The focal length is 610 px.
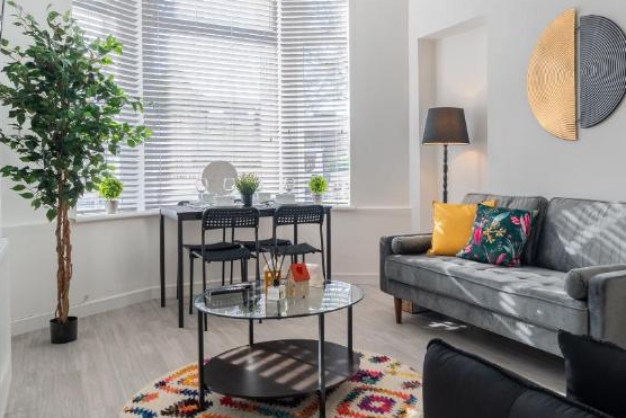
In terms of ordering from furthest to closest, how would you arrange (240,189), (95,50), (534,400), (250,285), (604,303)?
(240,189) → (95,50) → (250,285) → (604,303) → (534,400)

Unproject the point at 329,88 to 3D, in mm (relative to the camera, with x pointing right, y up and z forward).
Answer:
(163, 1160, 5844)

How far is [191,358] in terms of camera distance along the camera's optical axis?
12.5ft

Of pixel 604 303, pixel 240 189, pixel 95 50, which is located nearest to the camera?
pixel 604 303

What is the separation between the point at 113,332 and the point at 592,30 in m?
3.70

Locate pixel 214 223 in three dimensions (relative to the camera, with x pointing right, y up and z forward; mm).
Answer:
(-702, -94, 4674)

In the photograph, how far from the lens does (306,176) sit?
5.94m

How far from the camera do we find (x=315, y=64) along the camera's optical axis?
5844mm

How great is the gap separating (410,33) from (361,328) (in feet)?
9.25

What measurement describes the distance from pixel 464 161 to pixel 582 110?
163 cm

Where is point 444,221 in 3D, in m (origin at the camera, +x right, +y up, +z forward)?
(0.93, -0.09, 4.31)

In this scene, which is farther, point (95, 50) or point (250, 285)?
point (95, 50)

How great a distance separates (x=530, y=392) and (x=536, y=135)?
342 centimetres

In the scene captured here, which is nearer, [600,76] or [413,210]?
[600,76]

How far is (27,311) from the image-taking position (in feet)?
14.5

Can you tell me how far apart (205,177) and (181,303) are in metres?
1.34

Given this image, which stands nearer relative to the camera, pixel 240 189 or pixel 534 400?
pixel 534 400

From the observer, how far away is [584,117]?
144 inches

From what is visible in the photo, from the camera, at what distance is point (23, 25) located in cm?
409

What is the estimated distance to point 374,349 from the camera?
3833 millimetres

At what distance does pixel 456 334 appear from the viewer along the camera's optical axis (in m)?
4.16

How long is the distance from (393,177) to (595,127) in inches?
94.1

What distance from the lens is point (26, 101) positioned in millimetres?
3831
